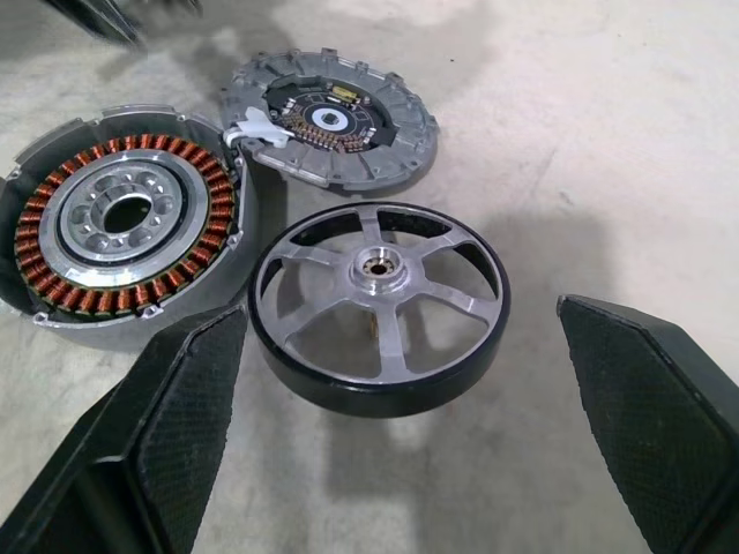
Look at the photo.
I want to know how far point 702,293 is from the camera. Tell me briefly.
Estimated at 0.170 meters.

I want to know how far the spoked wheel near 381,307 is from the camera. Tell me briefly.
Estimated at 0.128 meters.

I want to know how far the motor housing near 121,219 is from the camera. Tell me briefly.
Estimated at 0.158 meters.

I want to know how far point 382,374 is from the camera. Tell me briefly.
Estimated at 0.114 meters.

I want to know how far the lid near 335,115 is from the camera. Tell me briefly.
Estimated at 0.187 meters.

